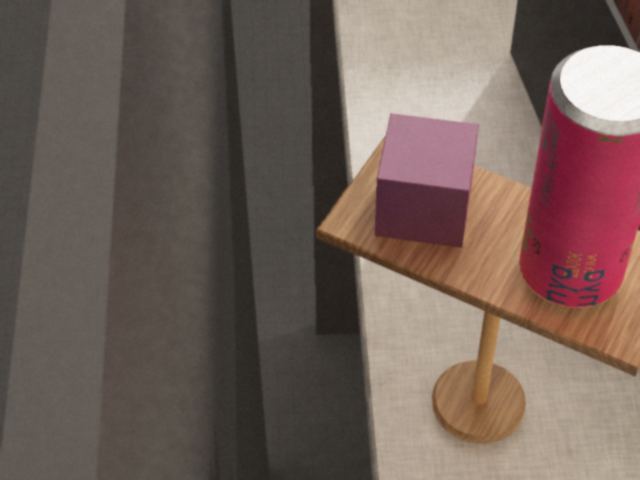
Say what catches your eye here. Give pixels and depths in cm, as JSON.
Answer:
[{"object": "can", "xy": [585, 180], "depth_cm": 58.5}]

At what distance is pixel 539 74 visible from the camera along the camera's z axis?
0.94 meters

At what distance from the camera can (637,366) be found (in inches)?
25.25

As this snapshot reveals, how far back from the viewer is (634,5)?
84.6cm

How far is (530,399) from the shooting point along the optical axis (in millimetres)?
819

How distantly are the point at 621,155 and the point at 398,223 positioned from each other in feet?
0.47

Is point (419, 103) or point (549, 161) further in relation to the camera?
point (419, 103)

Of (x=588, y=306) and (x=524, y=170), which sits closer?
(x=588, y=306)

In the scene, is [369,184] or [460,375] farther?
[460,375]

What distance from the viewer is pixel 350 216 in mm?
701

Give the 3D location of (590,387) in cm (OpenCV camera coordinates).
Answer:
(16.7, 9.1, 82.4)

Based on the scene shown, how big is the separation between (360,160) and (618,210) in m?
0.36

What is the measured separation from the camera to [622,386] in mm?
824

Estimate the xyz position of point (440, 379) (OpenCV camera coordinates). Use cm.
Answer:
(7.4, 8.6, 81.9)

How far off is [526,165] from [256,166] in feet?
4.14

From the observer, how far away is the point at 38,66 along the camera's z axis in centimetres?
232.4

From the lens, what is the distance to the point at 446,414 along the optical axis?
0.80 meters

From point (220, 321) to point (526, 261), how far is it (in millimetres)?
196
